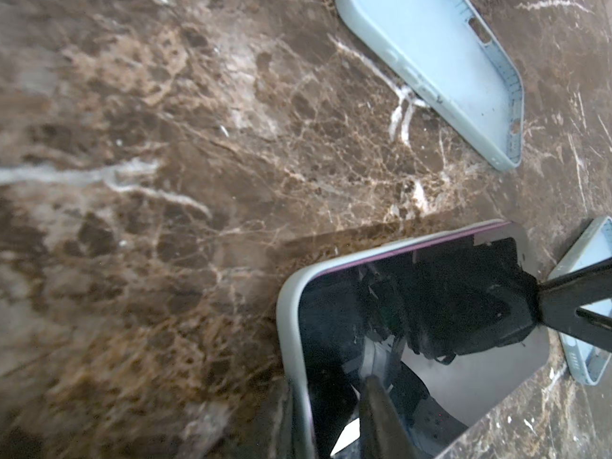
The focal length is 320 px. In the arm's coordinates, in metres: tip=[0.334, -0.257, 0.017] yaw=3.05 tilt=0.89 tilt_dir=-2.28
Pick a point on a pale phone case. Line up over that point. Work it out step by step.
Pale phone case: at (289, 324)
Going straight down, the gripper lands at: (321, 398)
Error right in the image ≈ -0.011 m
Error up in the image ≈ 0.020 m
Image right, in the arm's axes = (cos(yaw), sin(yaw)) = (cos(3.05), sin(3.05)) = (-0.996, 0.091)
Image up, in the arm's axes = (-sin(yaw), cos(yaw)) = (-0.091, -0.996)
Move = error right × image right + error up × image up = -0.011 × (-0.996, 0.091) + 0.020 × (-0.091, -0.996) = (0.009, -0.021) m
Target = tip + move = (0.334, -0.257) + (0.009, -0.021) = (0.343, -0.278) m
Distance to move = √(0.009² + (-0.021)²) = 0.023 m
Lined up to begin with (within 0.02 m)? 0.023 ≥ 0.02, so no
